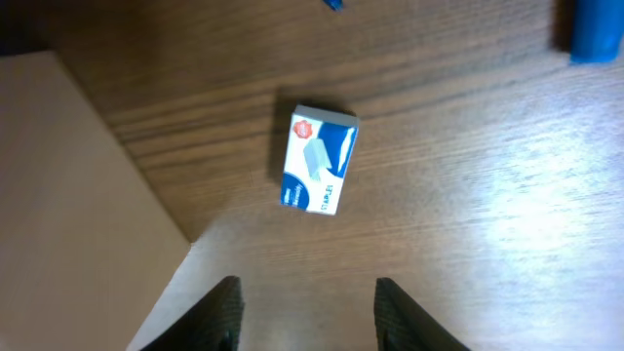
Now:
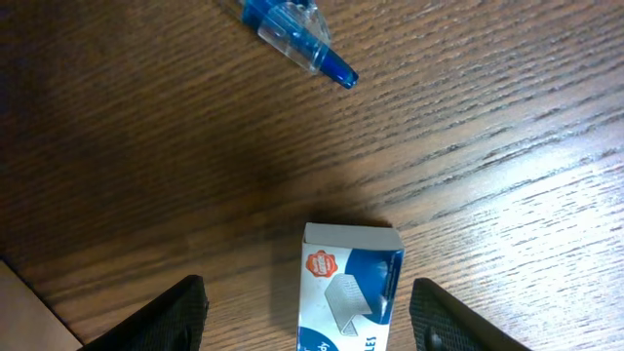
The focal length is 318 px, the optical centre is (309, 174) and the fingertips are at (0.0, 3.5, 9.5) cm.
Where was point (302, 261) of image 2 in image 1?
[291, 126]
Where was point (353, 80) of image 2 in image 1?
[338, 4]
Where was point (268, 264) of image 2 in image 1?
[270, 133]
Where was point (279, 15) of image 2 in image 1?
out of view
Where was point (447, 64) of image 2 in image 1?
[406, 1]
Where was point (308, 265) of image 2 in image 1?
[294, 129]
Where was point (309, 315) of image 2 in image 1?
[291, 164]
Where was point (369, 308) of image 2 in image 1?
[330, 164]
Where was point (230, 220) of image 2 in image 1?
[248, 97]
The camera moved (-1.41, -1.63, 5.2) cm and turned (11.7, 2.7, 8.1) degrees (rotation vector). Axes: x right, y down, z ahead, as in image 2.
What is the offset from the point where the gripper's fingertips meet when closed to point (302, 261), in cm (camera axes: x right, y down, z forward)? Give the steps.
In image 1: (291, 126)
Lens distortion: small
With the camera's turn undone = (291, 126) rotated by (-11.7, -2.7, -8.1) degrees = (274, 195)
Parallax in y = 195 - 261 = -66 px
Pixels from centre = 195 - 174 = 21 px
Depth = (focal length * move down - pixels from centre * move ahead) / parallax = (318 * (-1.63) - 21 * 5.2) / (-66) = (-518.34 - 109.2) / (-66) = -627.54 / (-66) = 9.5 cm
Right of the camera = (x - centre x) * depth / focal length = (302 - 309) * 9.5 / 318 = -0.2 cm
Down from the camera = (y - centre y) * depth / focal length = (261 - 174) * 9.5 / 318 = 2.6 cm
From the fingertips = (right, down, depth) - fingertips = (-0.2, 2.6, 9.5) - (0.0, 3.5, 9.5) = (-0.2, -0.9, 0.0) cm
Would closing now pinch that exact spot? yes
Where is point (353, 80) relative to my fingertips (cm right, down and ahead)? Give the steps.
In image 1: (338, 4)
Lens distortion: small
With the camera's turn undone = (338, 4) rotated by (-11.7, -2.7, -8.1) degrees = (303, 79)
Parallax in x = 303 - 353 = -50 px
Pixels from centre = 303 - 309 = -6 px
Depth = (focal length * move right - pixels from centre * move ahead) / parallax = (318 * (-1.41) - (-6) * 5.2) / (-50) = (-448.38 - (-31.2)) / (-50) = -417.18 / (-50) = 8.3 cm
Right of the camera = (x - centre x) * depth / focal length = (353 - 309) * 8.3 / 318 = 1.1 cm
Down from the camera = (y - centre y) * depth / focal length = (80 - 174) * 8.3 / 318 = -2.5 cm
From the fingertips = (right, down, depth) - fingertips = (1.1, -2.5, 8.3) - (0.0, 3.5, 9.5) = (1.1, -6.0, -1.2) cm
Would closing now pinch that exact spot? no
